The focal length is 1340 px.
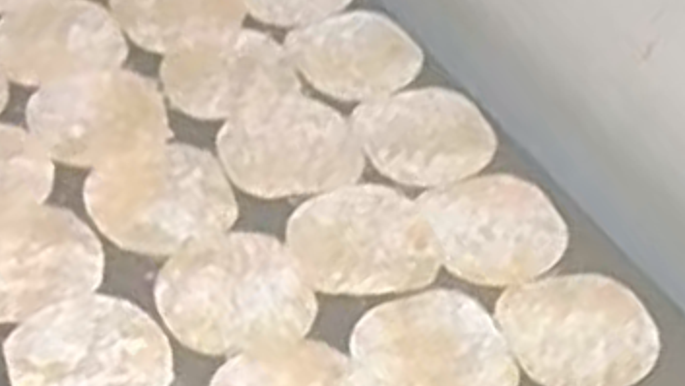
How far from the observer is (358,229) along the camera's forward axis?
2.461ft

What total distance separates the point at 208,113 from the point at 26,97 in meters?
0.110

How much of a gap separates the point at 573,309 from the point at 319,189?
0.161 metres

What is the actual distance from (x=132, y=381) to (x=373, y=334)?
0.417ft

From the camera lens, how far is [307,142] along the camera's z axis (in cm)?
79.7

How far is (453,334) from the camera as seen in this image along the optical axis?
703 mm

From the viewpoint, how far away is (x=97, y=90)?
0.808 metres

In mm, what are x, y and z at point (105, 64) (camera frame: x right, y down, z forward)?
(-144, -78, 822)

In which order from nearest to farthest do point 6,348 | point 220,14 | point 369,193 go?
1. point 6,348
2. point 369,193
3. point 220,14

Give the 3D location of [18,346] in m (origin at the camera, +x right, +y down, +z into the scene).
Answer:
(-0.164, 0.078, 0.675)

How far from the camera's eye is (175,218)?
2.438 feet

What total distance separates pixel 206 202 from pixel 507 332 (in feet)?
0.603

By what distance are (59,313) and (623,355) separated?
0.296 m

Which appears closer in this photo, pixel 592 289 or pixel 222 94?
pixel 592 289

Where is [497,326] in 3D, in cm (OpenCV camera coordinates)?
(8.2, 7.1, 70.8)

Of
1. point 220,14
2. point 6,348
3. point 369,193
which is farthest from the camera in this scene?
point 220,14

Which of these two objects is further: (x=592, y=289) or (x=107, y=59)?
(x=107, y=59)

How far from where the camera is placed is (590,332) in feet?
2.323

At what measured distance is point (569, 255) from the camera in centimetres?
74.6

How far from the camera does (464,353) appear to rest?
69.3cm

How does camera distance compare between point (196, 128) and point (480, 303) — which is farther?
point (196, 128)

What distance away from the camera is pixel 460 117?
0.821 meters

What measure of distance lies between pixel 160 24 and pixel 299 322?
251 mm
